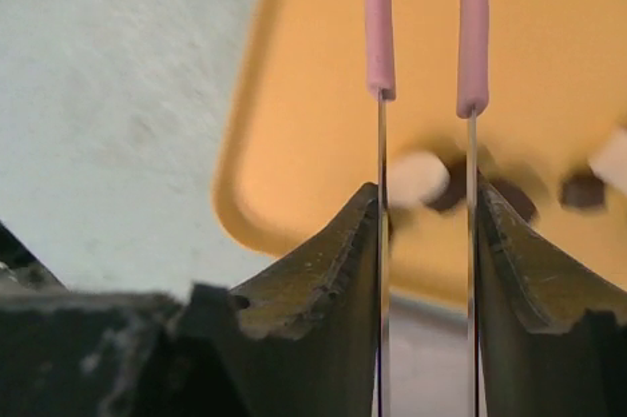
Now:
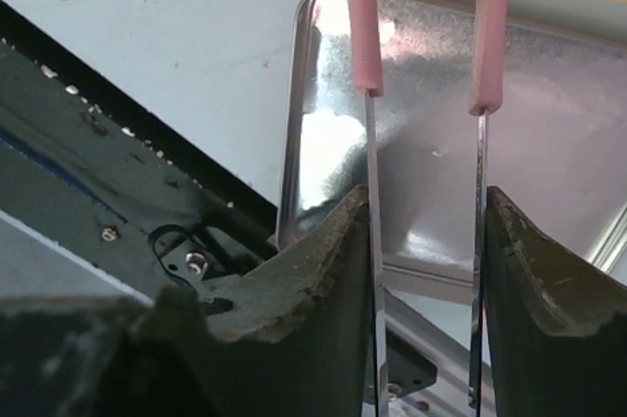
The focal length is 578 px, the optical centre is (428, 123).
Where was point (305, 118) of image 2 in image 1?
hidden
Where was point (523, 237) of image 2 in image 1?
on the gripper
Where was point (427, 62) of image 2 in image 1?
hidden
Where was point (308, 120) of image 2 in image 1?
hidden
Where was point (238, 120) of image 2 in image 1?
hidden
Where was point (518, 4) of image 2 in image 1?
[441, 313]
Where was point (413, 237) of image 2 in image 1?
out of view
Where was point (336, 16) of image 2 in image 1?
hidden
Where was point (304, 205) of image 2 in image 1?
out of view
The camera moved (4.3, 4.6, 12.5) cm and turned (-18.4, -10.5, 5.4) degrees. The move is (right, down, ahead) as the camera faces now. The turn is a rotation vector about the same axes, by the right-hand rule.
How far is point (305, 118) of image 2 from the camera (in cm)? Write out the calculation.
In image 1: hidden, so can't triangulate
Depth by eye: about 28.6 cm
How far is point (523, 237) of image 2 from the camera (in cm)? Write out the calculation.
In image 1: it moves with the camera, so can't triangulate
Depth by eye: about 10.3 cm
